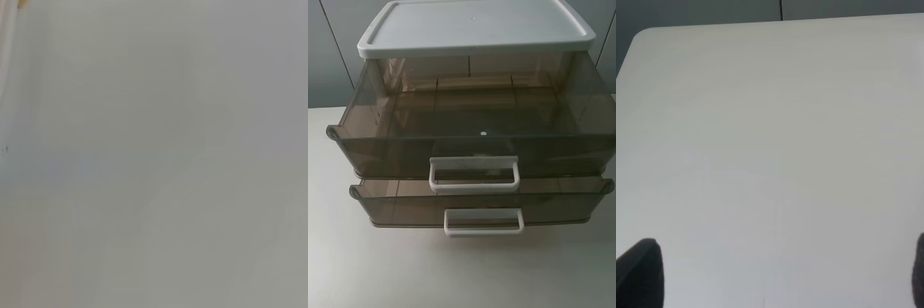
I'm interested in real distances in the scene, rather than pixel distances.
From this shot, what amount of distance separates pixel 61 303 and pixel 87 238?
4.4 cm

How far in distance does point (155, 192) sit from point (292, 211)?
83mm

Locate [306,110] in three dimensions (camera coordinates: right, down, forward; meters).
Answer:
(0.103, -0.030, 0.510)

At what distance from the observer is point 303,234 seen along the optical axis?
0.449 meters

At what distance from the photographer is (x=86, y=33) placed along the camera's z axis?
550mm

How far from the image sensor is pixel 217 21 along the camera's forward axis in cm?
56.4

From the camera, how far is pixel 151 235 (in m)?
0.443

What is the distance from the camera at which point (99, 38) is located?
547 millimetres

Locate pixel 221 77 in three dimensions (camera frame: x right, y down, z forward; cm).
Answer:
(4.7, -5.4, 52.7)

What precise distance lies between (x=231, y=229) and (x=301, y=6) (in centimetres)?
21.4

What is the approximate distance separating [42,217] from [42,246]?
0.020 metres

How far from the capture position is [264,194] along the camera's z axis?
1.526ft

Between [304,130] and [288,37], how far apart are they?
89mm

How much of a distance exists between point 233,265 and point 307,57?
0.184 m

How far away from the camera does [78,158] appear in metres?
0.477

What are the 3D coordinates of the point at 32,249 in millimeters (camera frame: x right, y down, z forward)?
(-70, 55, 435)

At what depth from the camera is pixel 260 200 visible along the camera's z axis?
462 mm

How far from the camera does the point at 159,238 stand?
0.443 m
